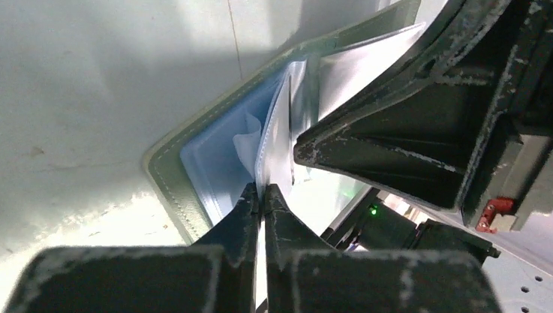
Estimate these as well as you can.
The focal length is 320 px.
the surface at <318, 154> distance to camera: 0.163 meters.
distance camera to the surface at <467, 45>: 0.100 meters.
camera range to the surface at <320, 248>: 0.080 meters.
spatial distance the surface at <318, 154> to the surface at <503, 284>: 0.283 meters.
the surface at <186, 165> distance from viewpoint: 0.122 meters.
